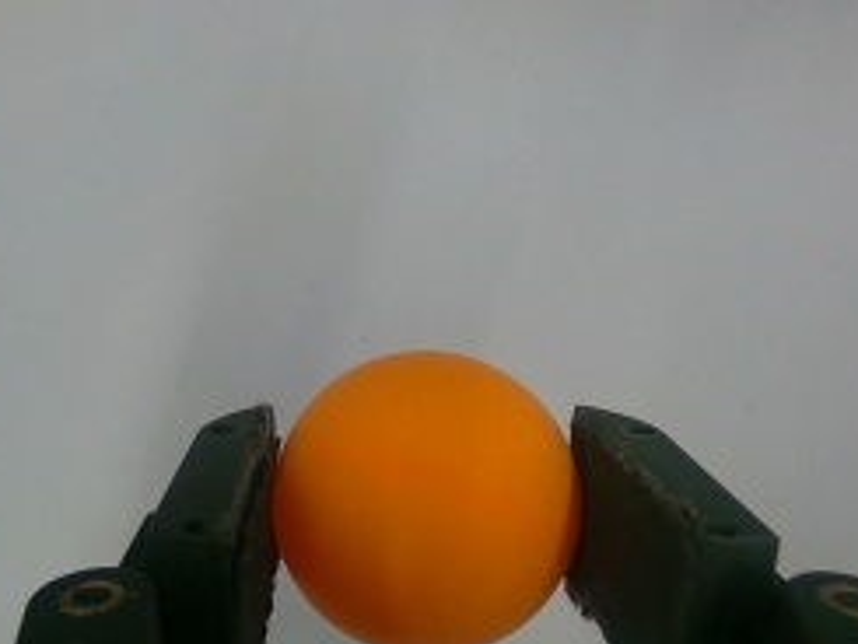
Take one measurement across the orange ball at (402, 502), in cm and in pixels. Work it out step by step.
Real size ≈ 3.3 cm
Edges: (274, 502), (576, 502)
Size in the image = 576 - 274 = 302 px
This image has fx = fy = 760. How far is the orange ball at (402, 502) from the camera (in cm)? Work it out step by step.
Depth = focal length * real size / size in the image = 760 * 3.3 / 302 = 8.3 cm
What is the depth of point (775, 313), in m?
0.243
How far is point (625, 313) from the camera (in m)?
0.254
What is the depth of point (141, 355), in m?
0.291
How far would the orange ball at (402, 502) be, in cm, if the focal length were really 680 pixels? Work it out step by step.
Depth = focal length * real size / size in the image = 680 * 3.3 / 302 = 7.4 cm
